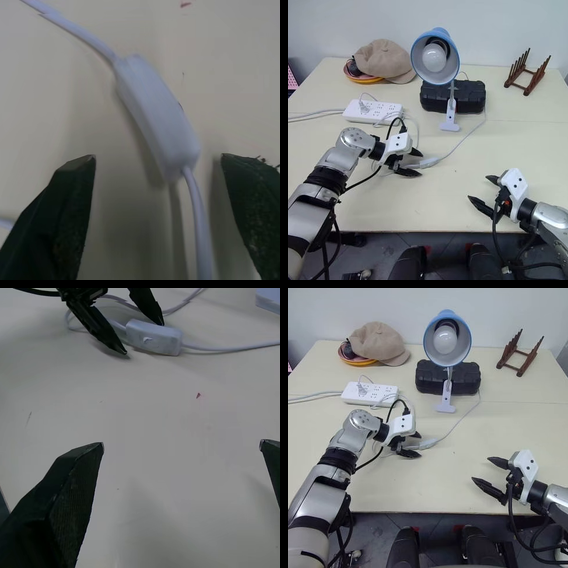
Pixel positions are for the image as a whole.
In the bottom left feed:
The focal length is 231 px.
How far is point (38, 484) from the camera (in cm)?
6.4
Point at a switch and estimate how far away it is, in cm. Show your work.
Location: (154, 337)
Edges: (126, 331), (181, 344)
Span in the image = √((181 - 126)² + (344 - 331)²) = 57 px
Real span ≈ 6.3 cm
Distance from the camera = focal length × real span / span in the image = 231 × 6.3 / 57 = 25.5 cm
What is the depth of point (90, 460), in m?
0.085
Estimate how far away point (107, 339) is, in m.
0.246
